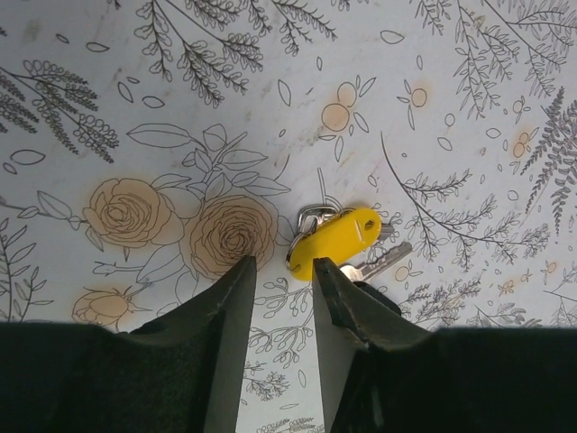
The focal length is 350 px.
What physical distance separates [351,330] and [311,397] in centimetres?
14.1

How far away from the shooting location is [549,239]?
0.752 ft

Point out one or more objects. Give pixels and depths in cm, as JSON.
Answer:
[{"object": "yellow-tagged key", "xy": [334, 242], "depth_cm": 15.7}]

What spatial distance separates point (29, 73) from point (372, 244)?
0.483 ft

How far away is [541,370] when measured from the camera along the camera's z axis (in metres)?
0.031

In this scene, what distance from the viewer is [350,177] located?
155 mm

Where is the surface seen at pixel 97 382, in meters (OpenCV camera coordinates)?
(-0.019, 0.016, 0.034)

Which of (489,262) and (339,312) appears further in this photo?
(489,262)

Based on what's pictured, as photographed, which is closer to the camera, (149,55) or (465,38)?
(149,55)

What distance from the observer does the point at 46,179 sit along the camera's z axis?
11.2cm

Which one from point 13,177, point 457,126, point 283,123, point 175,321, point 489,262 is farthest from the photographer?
point 489,262

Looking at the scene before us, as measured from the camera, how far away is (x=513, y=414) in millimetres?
29

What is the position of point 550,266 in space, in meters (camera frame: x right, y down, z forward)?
(0.181, 0.031, 0.241)

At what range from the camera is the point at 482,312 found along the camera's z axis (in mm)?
228

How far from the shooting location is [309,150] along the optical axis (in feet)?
0.469

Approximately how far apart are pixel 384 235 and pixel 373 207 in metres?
0.017

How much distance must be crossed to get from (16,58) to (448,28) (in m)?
0.158

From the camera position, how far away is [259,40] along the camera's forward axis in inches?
4.79
